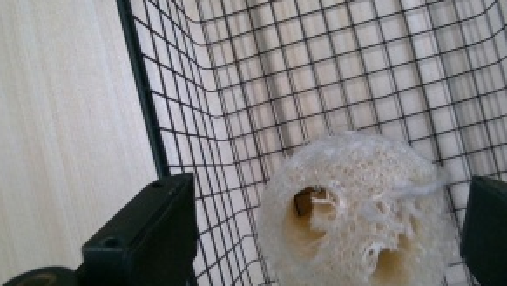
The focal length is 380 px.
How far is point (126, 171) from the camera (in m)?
0.210
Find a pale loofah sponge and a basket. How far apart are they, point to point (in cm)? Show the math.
Pale loofah sponge: at (358, 232), depth ≈ 11.9 cm
Basket: at (445, 54), depth ≈ 19.3 cm
Difference across the image ≈ 9.7 cm
Depth difference = 19.3 - 11.9 = 7.4 cm
Straight-line distance = √(difference across the image² + depth difference²) = √(9.7² + 7.4²) = 12.2 cm
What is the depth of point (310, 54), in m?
0.199
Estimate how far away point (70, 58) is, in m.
0.212
